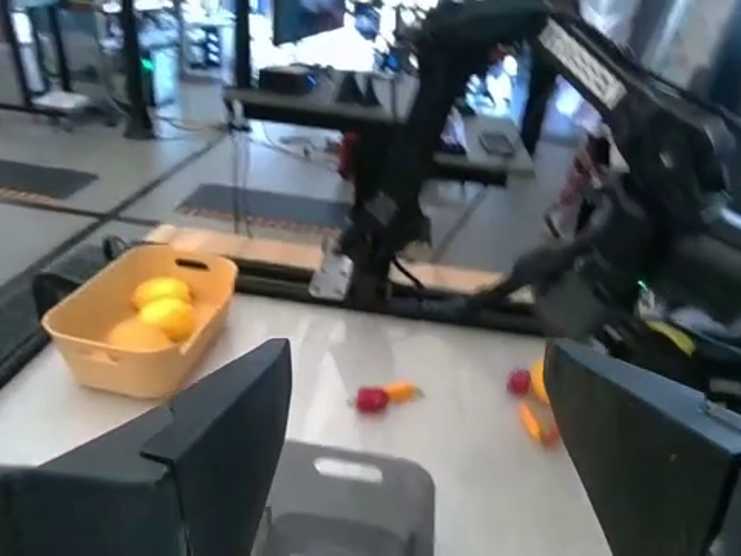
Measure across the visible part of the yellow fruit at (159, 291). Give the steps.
True size ≈ 7.0 cm
Edge pixels: (132, 295), (189, 287)
Size in the image = sqrt((189 - 132)^2 + (295 - 287)^2) = 58 px
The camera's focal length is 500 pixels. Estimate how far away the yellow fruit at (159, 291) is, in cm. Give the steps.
Distance = focal length * true size / size in the image = 500 * 7.0 / 58 = 60.3 cm
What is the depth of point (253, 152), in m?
4.178
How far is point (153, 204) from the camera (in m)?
3.160
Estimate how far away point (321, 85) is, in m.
1.400
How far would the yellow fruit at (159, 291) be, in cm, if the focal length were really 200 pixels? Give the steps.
Distance = focal length * true size / size in the image = 200 * 7.0 / 58 = 24.1 cm
